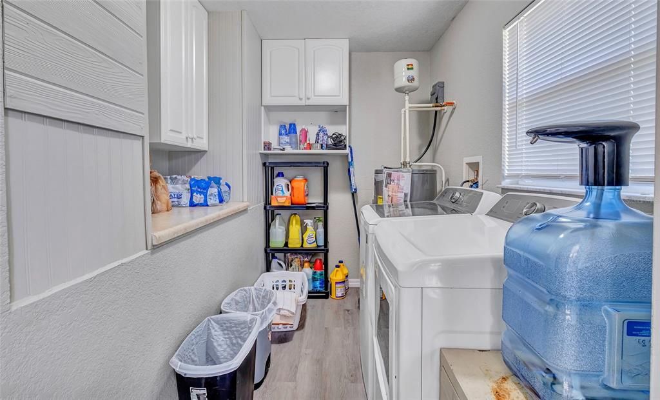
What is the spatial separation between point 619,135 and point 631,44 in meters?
0.76

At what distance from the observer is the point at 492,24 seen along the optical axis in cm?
173

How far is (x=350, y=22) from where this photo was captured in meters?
2.37

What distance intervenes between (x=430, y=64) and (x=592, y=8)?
1916 millimetres

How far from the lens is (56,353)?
67 centimetres

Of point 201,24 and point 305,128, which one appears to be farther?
point 305,128

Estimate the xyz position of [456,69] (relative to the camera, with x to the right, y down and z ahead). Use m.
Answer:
(0.93, -0.96, 2.25)

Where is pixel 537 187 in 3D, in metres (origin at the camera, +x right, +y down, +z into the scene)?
(0.88, -0.05, 1.29)

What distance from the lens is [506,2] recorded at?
1.59 metres

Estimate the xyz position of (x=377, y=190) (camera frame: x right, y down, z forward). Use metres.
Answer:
(0.38, -0.07, 2.43)

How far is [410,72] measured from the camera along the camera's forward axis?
2.28 meters

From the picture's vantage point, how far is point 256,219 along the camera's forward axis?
8.33ft

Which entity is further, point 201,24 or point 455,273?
point 201,24

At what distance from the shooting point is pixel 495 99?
1702 mm

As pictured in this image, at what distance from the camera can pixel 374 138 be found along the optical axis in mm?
2957

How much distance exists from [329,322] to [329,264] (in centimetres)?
79

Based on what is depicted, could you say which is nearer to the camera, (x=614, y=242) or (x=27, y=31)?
(x=614, y=242)

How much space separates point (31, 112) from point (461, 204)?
1.64 m

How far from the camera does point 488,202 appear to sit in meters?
1.44

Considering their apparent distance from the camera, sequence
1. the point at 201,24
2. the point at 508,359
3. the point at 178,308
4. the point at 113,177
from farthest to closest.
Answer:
the point at 201,24
the point at 178,308
the point at 113,177
the point at 508,359

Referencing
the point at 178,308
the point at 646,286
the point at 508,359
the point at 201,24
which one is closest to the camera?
the point at 646,286

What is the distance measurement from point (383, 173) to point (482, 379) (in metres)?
1.84

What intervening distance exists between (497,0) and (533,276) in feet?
5.88
